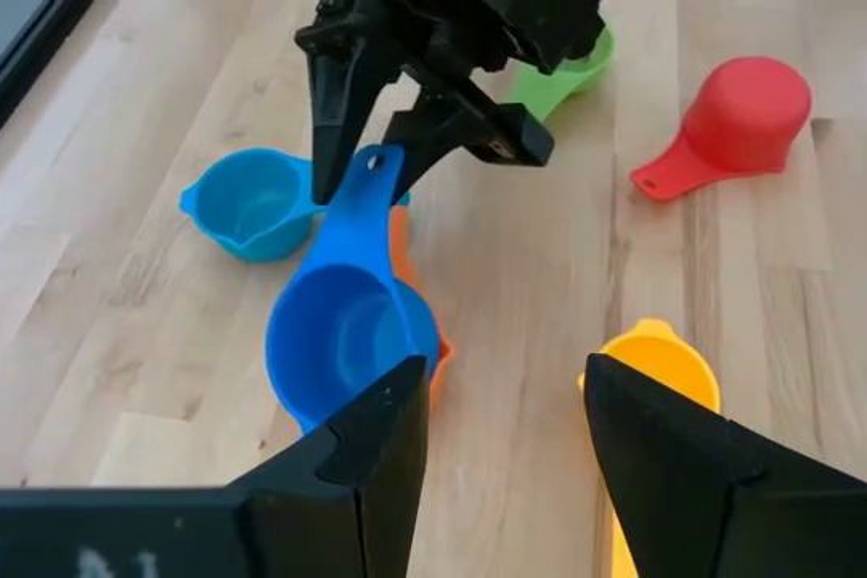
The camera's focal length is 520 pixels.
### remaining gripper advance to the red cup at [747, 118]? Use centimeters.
26.0 cm or so.

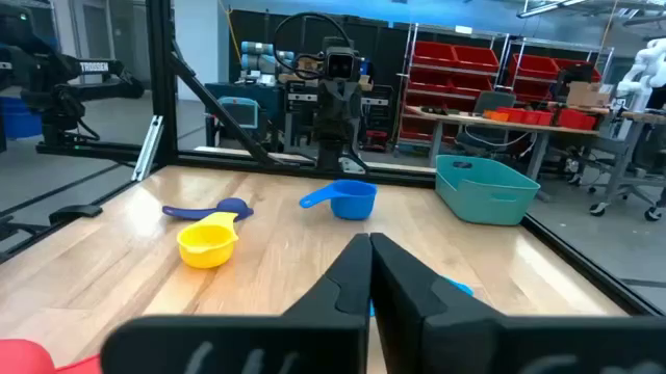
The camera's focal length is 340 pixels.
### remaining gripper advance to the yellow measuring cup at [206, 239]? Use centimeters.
28.1 cm or so.

